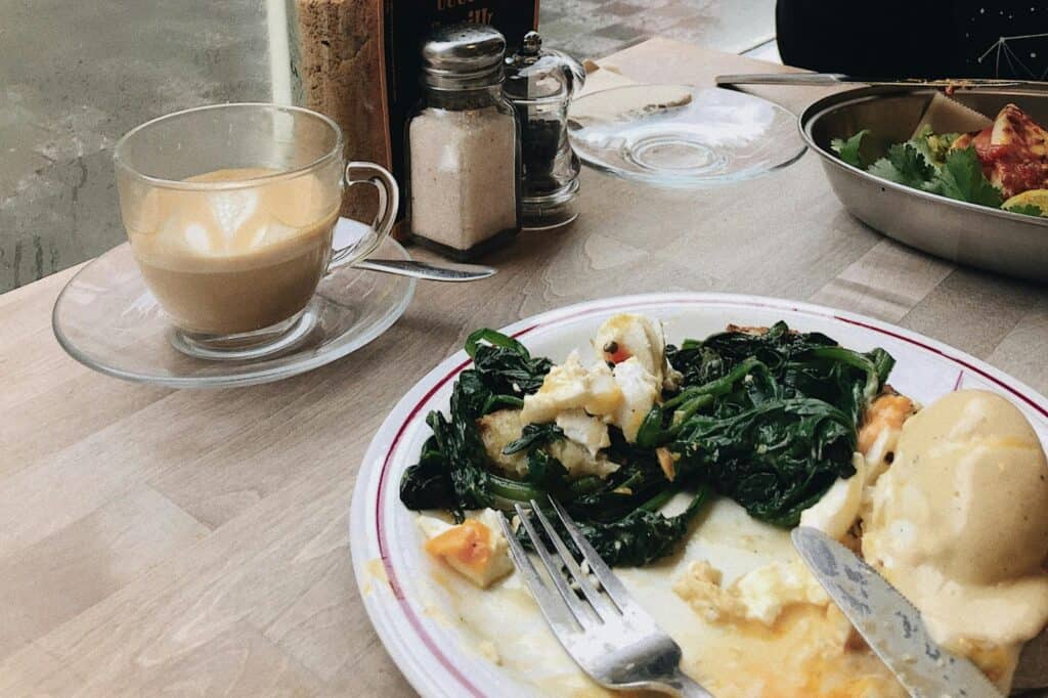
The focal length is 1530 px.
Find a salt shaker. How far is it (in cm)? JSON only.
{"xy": [464, 145], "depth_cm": 62.0}
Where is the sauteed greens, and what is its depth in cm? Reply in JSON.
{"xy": [678, 448], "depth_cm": 49.3}
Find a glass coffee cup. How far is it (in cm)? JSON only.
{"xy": [242, 221], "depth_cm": 54.6}
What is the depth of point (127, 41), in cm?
77.7
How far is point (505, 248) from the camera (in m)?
0.664
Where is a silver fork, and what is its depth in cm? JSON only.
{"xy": [598, 613], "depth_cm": 44.0}
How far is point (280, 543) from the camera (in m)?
0.483
